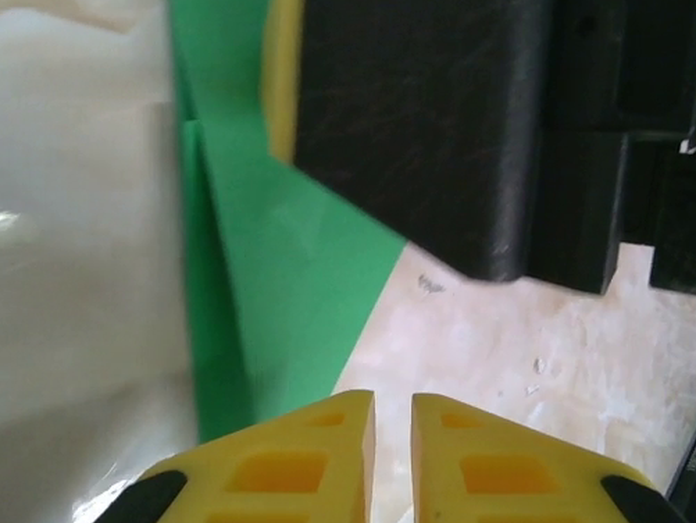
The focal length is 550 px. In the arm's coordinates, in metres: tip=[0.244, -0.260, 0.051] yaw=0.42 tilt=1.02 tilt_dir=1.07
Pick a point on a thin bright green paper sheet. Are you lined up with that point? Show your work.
Thin bright green paper sheet: at (291, 267)
Spot straight below the gripper: (254, 385)
Offset right in the image ≈ 0.009 m
Offset up in the image ≈ 0.025 m
Image right, in the arm's axes = (cos(yaw), sin(yaw)) = (cos(0.42), sin(0.42)) = (0.913, 0.408)
Image up, in the arm's axes = (-sin(yaw), cos(yaw)) = (-0.408, 0.913)
Move = offset right × image right + offset up × image up = 0.009 × (0.913, 0.408) + 0.025 × (-0.408, 0.913) = (-0.002, 0.026) m
New position = tip + move = (0.244, -0.260) + (-0.002, 0.026) = (0.242, -0.234) m
Length of the move = √((-0.002)² + 0.026²) = 0.026 m
Lined up (within 0.02 m)? 0.026 ≥ 0.02, so no
